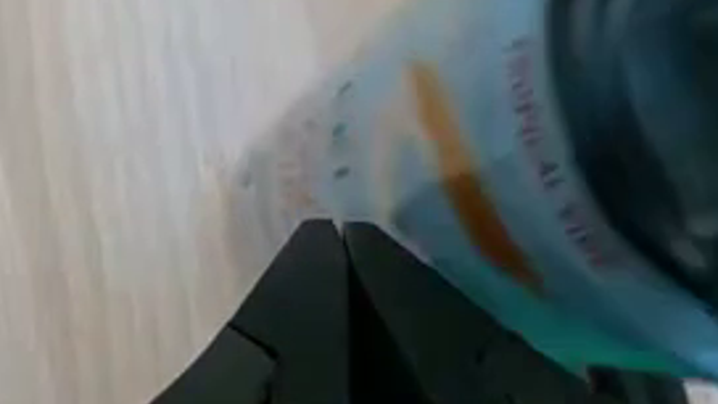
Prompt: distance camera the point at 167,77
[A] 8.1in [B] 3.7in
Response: A

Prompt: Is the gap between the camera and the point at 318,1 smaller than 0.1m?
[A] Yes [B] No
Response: B

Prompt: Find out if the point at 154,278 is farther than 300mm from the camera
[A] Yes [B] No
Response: B

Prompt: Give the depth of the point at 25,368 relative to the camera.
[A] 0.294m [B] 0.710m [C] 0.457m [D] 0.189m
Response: D

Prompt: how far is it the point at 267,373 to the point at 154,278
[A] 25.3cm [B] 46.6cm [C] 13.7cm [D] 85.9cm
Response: C

